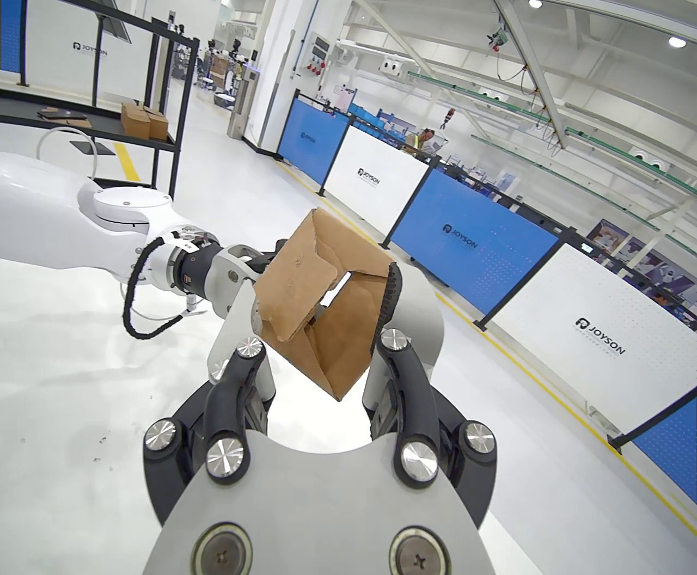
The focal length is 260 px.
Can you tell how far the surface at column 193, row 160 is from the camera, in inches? around 101.9 in
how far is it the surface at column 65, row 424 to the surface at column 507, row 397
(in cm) around 215.8 cm
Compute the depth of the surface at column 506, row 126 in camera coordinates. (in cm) around 420.4 cm
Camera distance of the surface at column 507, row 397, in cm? around 172.5 cm
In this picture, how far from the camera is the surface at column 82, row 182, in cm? around 26.3 cm
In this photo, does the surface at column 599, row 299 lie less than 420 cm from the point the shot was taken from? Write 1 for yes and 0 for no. 1
